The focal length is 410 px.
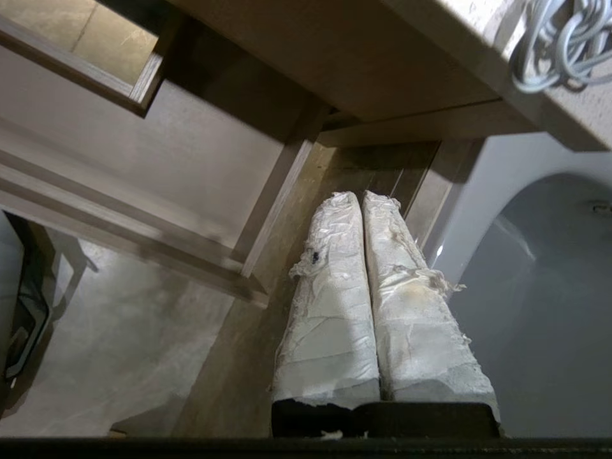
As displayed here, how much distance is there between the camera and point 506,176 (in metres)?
0.53

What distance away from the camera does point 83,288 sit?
959mm

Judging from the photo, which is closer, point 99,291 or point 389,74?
point 389,74

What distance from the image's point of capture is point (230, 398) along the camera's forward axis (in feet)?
2.69

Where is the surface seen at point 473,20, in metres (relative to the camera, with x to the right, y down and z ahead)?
(0.097, -0.120, 0.229)

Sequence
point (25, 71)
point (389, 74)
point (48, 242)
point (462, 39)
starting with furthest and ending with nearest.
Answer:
point (48, 242)
point (25, 71)
point (389, 74)
point (462, 39)

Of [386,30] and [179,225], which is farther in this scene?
[179,225]

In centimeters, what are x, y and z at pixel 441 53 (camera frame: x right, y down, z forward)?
(10.4, -13.6, 30.8)

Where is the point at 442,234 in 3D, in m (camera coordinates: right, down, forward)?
(0.174, 0.007, 0.513)

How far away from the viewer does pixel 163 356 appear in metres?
1.05

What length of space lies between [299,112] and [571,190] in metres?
0.47

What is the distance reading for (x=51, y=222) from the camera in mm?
509

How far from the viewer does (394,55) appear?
34.9 cm

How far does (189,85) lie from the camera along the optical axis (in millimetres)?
674

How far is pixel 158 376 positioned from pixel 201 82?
0.75m

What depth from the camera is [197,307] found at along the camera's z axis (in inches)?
41.68

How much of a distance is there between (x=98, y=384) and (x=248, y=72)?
823mm

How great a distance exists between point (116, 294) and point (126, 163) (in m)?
0.44

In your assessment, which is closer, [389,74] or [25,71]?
[389,74]

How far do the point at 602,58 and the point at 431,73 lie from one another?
136 mm

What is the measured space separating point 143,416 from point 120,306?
306 millimetres

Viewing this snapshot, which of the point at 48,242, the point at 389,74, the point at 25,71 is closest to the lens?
the point at 389,74

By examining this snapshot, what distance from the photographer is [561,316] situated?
0.86 metres
